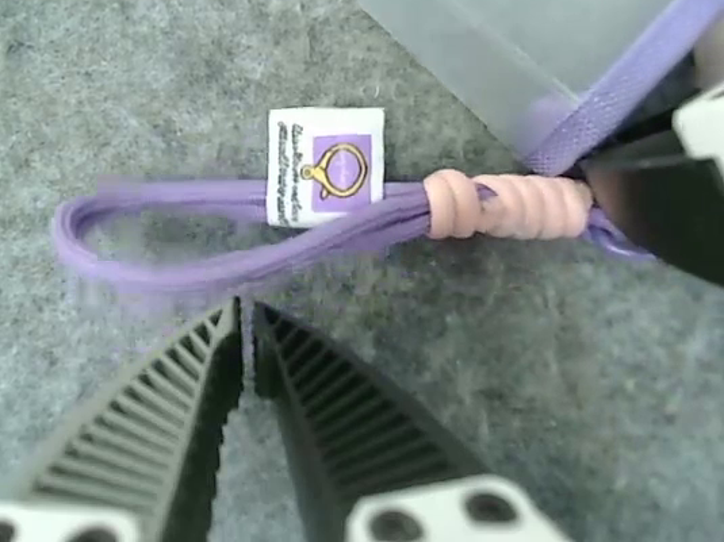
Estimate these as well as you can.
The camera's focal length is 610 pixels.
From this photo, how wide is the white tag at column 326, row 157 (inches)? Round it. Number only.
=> 1
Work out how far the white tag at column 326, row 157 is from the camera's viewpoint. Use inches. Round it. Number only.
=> 6
